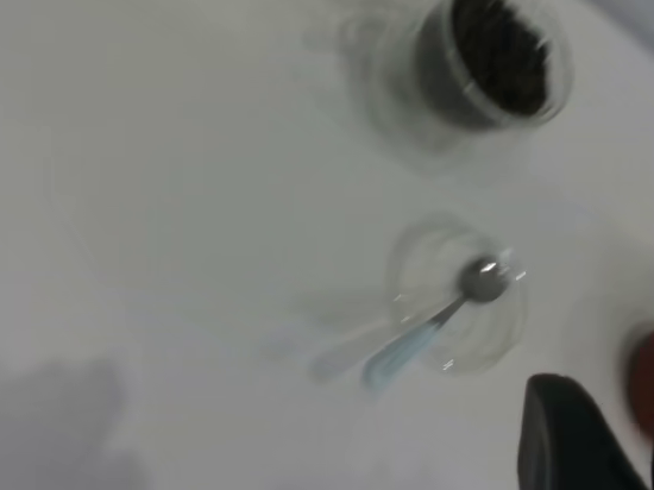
### Find which of the spoon at (431, 330) and the point at (29, 25) lies farther from the camera.
the spoon at (431, 330)

### Which is nearer to the camera, would you say: the point at (574, 247) or the point at (490, 489)?
the point at (490, 489)

### Depth check: is the point at (484, 52) in front of the point at (452, 175) from the camera's point of view? True or false?
true

### How far does the camera sit from the point at (346, 125)?
approximately 39.4 centimeters

### Depth reading at the point at (397, 243)?
approximately 39.4 centimeters

### Roughly how far is the point at (29, 25) from the spoon at (431, 330) in the actual scene?
approximately 24.3 centimeters

### What is the Euclidean distance between the point at (574, 247) and the point at (346, 125)?
approximately 17.5 centimeters

